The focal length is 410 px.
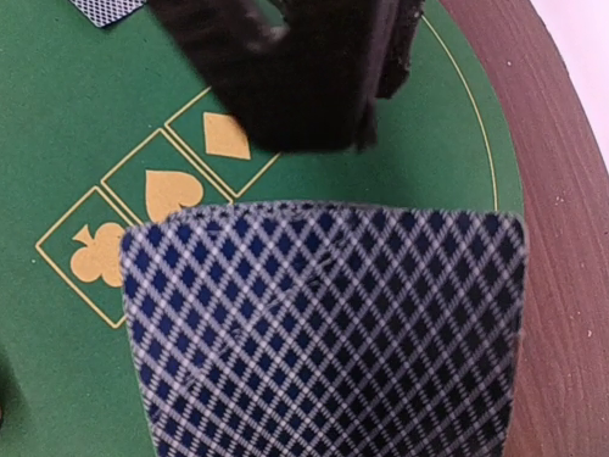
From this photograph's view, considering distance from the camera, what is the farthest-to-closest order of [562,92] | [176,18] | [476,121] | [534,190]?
1. [562,92]
2. [534,190]
3. [476,121]
4. [176,18]

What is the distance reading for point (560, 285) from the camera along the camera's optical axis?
0.320 m

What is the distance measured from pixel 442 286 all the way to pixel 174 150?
0.179 m

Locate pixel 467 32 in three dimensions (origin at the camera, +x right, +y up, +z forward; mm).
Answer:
(149, 179, 329)

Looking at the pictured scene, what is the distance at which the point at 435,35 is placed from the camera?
30.5 centimetres

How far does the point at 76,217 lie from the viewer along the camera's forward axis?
0.584 ft

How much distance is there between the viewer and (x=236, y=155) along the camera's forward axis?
21.7 centimetres

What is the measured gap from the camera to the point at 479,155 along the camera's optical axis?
296 mm

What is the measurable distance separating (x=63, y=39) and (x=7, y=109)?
5.0 cm

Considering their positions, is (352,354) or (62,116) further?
(62,116)

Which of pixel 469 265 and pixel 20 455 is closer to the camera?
pixel 469 265

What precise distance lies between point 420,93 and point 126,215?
21.7 centimetres

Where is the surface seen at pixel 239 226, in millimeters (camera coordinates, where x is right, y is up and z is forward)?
(-9, 0, 55)

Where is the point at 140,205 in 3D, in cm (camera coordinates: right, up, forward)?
(-8.1, 1.1, 19.2)

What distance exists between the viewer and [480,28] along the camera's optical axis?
341mm

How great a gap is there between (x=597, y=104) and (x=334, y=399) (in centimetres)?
51.8

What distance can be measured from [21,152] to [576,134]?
0.499 m

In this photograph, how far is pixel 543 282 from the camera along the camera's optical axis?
0.310 meters

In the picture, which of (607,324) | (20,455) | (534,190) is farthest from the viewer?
(607,324)

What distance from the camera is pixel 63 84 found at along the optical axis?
18.3 centimetres

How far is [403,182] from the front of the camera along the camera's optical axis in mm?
261

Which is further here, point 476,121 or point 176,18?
point 476,121

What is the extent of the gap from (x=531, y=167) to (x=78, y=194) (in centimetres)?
34.9
